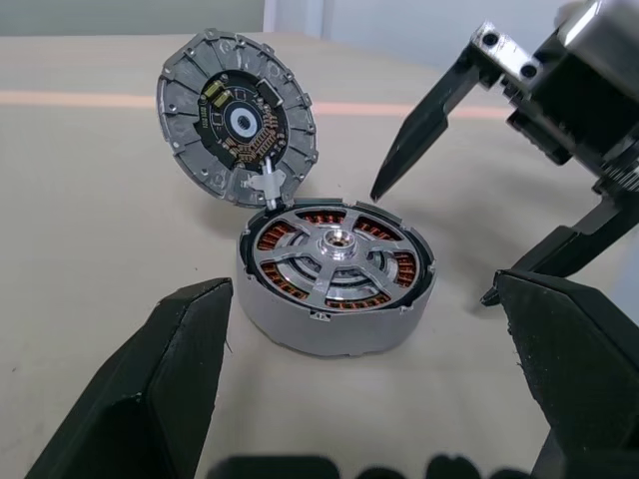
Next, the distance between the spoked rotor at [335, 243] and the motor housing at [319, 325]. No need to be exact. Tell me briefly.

Estimated: 46 mm.

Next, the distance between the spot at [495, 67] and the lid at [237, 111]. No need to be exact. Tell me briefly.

Estimated: 119 mm.

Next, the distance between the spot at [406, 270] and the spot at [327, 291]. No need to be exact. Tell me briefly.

Estimated: 40 mm.

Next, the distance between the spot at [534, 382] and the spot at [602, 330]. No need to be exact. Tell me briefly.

Estimated: 25 mm.

